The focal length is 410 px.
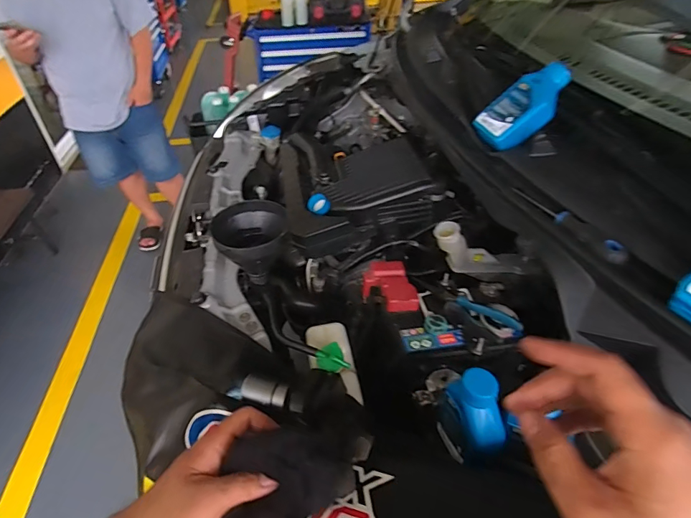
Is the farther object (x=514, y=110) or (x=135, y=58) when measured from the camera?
(x=135, y=58)

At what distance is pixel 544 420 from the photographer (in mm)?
261

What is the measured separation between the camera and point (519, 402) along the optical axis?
0.28 m

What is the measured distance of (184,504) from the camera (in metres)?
0.30

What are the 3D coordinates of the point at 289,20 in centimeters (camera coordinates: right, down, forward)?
(-35.8, -149.2, 255.5)

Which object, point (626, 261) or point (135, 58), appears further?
point (135, 58)

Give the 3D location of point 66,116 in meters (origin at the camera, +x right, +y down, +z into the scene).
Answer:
(-1.384, -0.704, 1.929)

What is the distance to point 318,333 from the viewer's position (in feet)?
2.23

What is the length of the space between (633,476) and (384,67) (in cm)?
142.3

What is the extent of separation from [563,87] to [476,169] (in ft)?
0.58

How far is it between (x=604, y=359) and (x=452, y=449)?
358 millimetres

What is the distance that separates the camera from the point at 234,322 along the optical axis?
705mm

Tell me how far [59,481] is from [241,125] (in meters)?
1.61

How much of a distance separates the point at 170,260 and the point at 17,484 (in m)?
1.31

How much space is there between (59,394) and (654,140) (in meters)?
2.11

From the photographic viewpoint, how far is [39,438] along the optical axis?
1557 mm

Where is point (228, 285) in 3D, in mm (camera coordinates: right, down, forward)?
(-221, 50, 756)

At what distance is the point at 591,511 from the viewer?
21.7 cm

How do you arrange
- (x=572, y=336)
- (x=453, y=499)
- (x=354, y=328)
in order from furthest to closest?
(x=354, y=328)
(x=572, y=336)
(x=453, y=499)

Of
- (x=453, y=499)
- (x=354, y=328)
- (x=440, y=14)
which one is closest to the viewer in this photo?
(x=453, y=499)

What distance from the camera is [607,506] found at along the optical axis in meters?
0.21

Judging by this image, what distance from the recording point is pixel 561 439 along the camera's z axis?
24.7cm

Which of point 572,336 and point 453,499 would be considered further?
point 572,336
